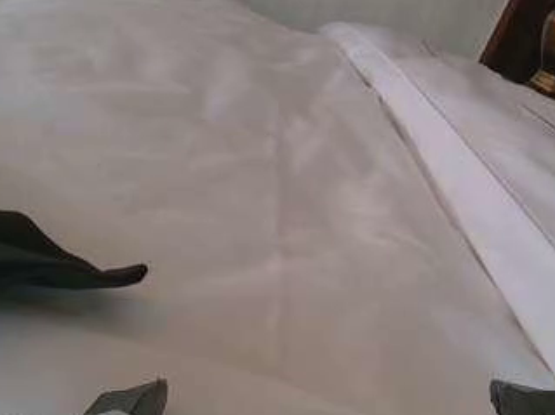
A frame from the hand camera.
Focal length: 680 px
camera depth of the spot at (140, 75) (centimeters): 56.8
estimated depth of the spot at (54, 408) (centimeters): 21.2
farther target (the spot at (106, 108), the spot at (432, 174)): spot at (432, 174)
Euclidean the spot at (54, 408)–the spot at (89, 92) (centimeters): 32.2
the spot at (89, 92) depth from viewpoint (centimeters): 49.3
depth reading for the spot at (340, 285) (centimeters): 37.5
